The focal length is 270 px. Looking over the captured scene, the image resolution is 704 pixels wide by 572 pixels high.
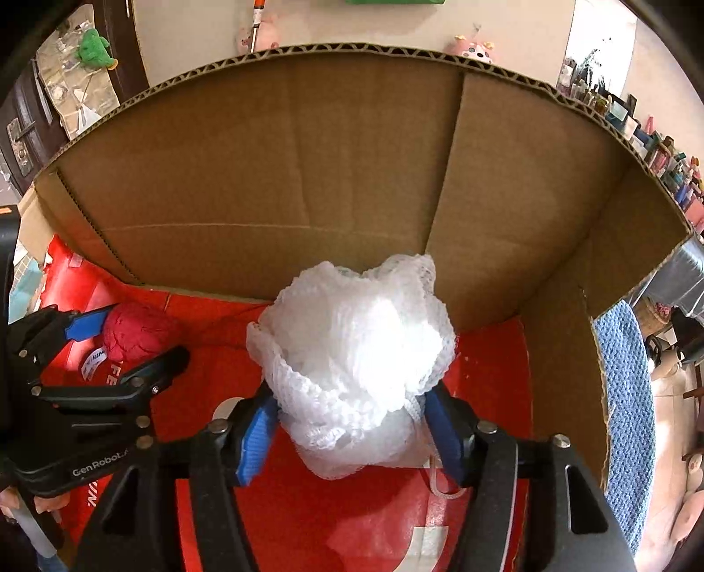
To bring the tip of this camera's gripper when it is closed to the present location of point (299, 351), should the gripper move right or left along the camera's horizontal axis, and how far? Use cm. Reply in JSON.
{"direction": "left", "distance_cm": 1.9}

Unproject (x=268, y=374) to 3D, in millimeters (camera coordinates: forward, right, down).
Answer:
(93, -31, 25)

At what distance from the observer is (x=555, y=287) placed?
97 millimetres

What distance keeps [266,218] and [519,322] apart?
137mm

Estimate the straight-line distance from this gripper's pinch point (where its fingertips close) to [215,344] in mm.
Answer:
90

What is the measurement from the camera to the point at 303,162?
0.256ft

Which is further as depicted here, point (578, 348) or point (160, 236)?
point (160, 236)

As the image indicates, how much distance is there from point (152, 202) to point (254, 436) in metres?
0.115

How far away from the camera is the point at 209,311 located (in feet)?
0.534

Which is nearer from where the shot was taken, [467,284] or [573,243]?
[573,243]

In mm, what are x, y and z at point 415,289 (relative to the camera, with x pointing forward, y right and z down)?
(90, 21, -6)

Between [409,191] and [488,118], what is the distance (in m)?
0.037

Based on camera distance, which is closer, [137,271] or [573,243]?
[573,243]

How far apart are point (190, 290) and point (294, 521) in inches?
6.39

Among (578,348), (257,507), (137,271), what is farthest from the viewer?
(137,271)

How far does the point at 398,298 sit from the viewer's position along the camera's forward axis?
0.088 meters

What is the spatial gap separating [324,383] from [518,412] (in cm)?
10.0

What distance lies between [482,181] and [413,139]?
0.026m

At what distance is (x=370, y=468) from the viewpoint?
120 millimetres

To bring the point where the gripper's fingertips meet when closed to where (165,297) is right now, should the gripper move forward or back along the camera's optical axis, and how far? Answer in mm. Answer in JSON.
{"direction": "forward", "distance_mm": 40}

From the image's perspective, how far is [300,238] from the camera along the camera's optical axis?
0.363 feet

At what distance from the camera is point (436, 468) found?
4.66 inches

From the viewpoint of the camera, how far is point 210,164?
0.080 meters

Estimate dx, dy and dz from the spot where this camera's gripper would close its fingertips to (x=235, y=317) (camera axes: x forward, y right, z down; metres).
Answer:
(0.031, -0.076, -0.029)

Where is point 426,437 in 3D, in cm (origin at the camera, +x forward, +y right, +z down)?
(10.1, 3.1, 5.5)

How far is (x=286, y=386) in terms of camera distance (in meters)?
0.087

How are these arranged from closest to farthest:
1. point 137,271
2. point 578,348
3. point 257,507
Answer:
point 578,348 < point 257,507 < point 137,271
